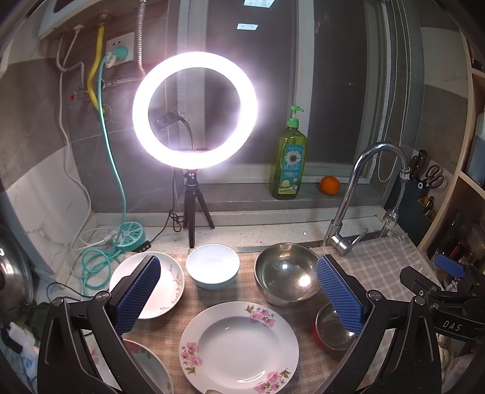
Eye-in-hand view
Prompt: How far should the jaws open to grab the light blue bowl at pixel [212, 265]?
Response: about 4.2 inches

